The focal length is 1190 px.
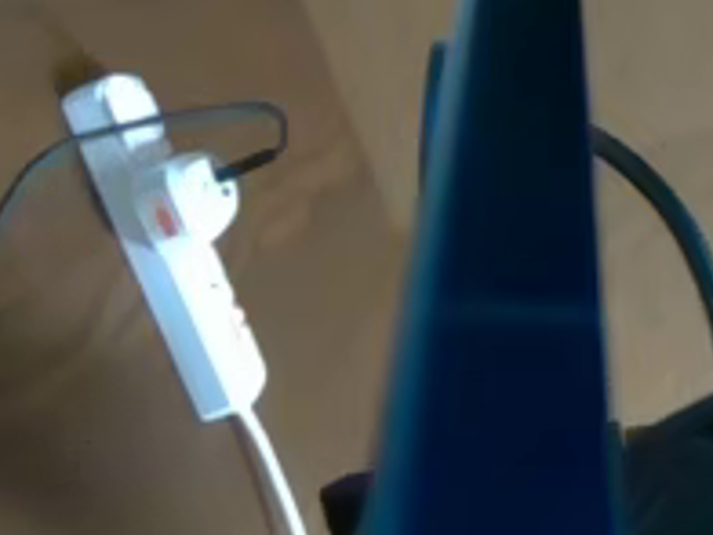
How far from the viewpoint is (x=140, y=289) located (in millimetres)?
704

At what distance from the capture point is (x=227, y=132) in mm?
862

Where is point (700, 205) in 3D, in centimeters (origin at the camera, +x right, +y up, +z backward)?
(30.2, 5.4, -100.9)

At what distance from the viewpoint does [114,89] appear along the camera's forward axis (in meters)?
0.690

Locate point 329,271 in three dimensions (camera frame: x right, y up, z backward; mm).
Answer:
(-19, -1, -952)

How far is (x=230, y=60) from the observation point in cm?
91.1

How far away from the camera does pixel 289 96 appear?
99.0 centimetres

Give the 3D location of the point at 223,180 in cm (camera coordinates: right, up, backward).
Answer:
(-7.5, 5.2, -70.1)

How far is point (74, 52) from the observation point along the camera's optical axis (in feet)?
2.371

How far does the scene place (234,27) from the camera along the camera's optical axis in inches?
36.89

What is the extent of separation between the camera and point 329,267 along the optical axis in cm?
95.5

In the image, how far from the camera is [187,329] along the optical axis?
27.72 inches
